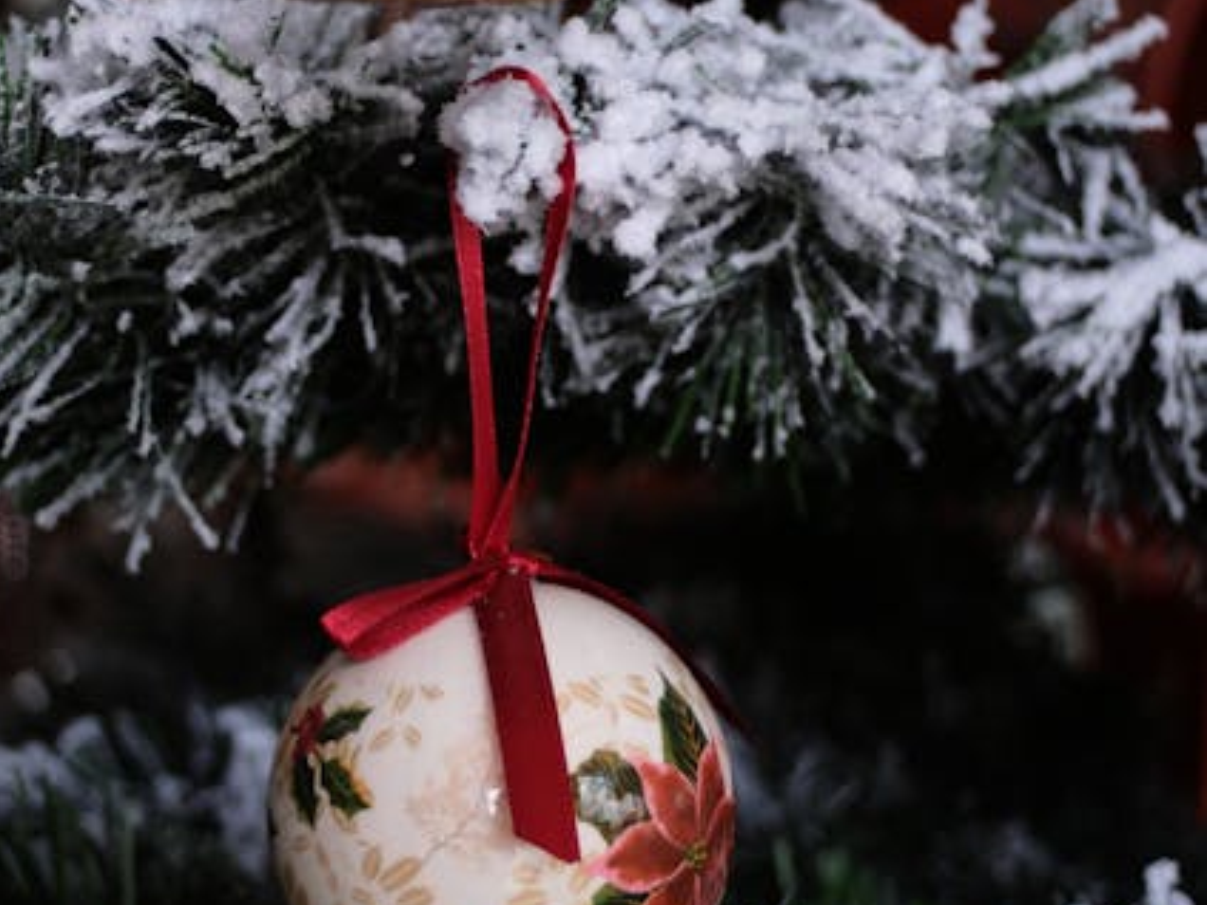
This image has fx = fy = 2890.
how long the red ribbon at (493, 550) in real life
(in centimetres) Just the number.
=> 12.6
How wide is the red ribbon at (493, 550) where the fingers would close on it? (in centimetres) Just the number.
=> 5.5
